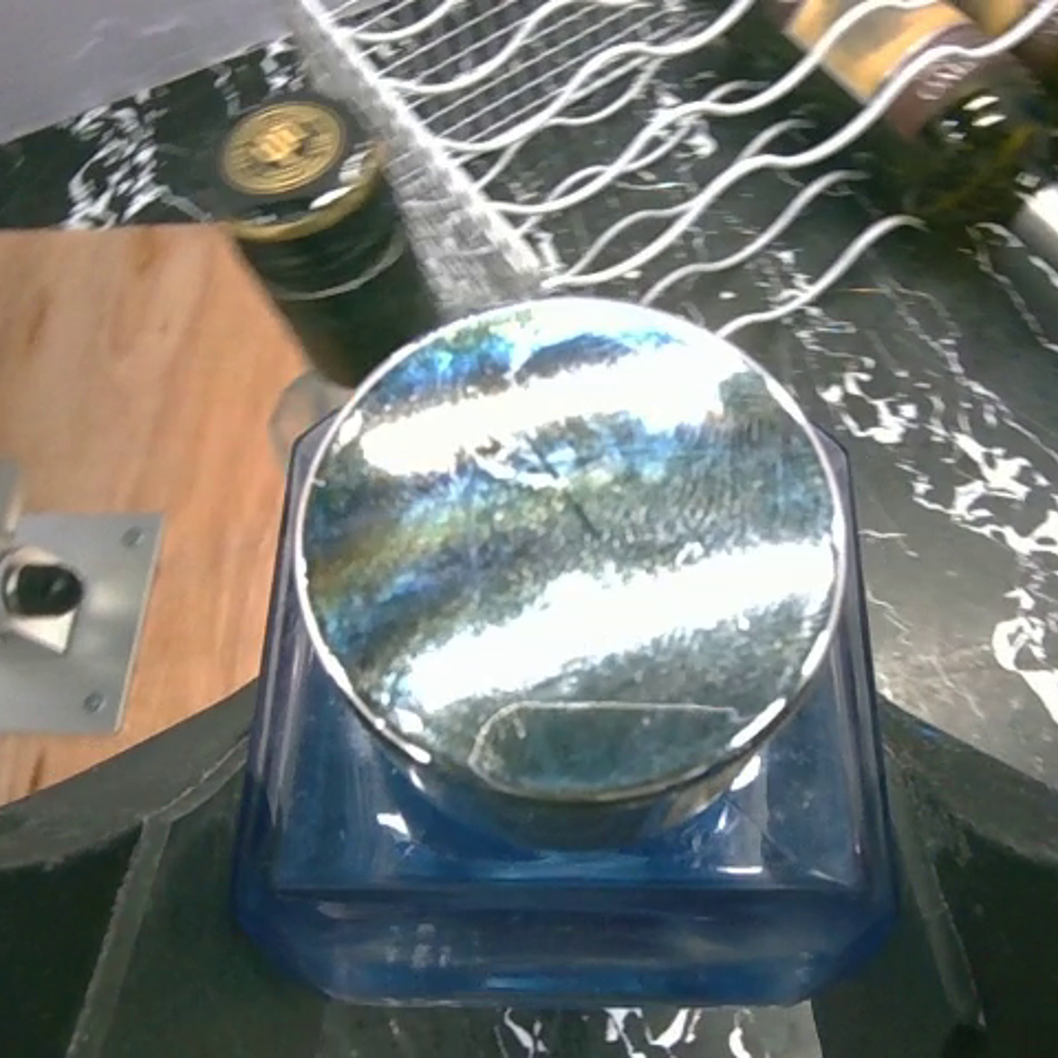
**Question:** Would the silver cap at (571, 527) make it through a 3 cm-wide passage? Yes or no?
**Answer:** no

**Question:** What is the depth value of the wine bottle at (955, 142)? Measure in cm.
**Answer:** approximately 41.1 cm

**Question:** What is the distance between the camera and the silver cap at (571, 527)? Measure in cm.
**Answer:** approximately 7.7 cm

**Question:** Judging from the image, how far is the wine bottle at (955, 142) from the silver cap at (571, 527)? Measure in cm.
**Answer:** approximately 41.0 cm

